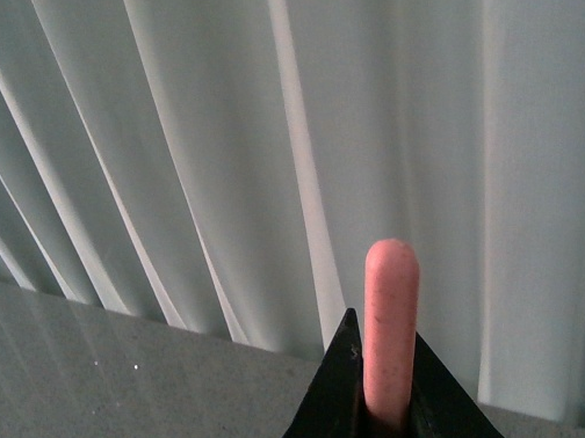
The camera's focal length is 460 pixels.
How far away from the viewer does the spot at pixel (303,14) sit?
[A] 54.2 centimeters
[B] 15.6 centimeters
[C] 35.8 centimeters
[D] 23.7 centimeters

C

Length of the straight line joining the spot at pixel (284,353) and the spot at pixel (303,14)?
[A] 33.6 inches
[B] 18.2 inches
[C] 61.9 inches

B

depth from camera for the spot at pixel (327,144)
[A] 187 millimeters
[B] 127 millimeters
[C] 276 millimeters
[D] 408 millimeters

D

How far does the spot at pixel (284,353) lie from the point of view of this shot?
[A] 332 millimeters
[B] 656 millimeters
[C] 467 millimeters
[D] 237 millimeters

B

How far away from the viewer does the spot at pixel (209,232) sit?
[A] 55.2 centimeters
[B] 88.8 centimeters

A

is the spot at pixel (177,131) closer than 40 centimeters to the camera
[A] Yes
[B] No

B

